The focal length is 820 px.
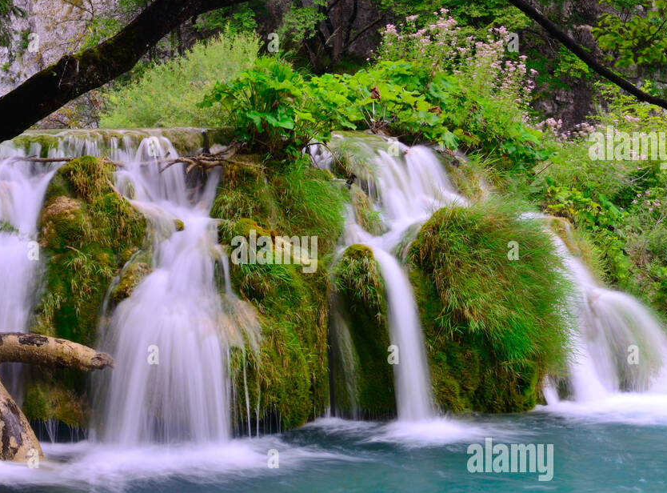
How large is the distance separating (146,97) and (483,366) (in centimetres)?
923

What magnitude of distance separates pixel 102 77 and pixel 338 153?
251 inches

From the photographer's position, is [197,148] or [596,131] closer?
[197,148]

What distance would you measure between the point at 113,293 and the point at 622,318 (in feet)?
20.0

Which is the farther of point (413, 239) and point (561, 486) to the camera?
point (413, 239)

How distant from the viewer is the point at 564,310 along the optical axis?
30.4ft

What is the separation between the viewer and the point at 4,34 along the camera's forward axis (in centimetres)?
565

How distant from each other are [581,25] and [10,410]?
22707 mm

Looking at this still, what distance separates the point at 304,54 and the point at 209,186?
16.2 m

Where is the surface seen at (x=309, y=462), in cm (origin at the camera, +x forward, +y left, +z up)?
(697, 21, -186)

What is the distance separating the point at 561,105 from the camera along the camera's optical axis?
2577cm

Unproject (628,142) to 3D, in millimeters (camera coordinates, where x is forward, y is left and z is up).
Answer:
(15245, -5290, 1851)

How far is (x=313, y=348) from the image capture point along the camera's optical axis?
8.24 meters

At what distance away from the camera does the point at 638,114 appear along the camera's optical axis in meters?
17.2

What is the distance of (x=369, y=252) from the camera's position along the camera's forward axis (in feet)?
28.8

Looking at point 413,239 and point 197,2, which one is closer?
point 197,2

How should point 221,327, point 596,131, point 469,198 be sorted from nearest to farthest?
point 221,327
point 469,198
point 596,131

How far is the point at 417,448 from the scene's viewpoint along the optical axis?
7.48 meters

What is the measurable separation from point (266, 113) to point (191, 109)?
4.44 m

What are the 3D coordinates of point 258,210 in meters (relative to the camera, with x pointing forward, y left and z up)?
(9.28, 0.85, 0.40)

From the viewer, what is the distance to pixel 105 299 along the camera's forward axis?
7.90 m

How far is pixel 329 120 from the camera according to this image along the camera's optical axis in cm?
997

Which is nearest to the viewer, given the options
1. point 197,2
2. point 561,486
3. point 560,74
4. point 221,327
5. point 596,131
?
point 197,2
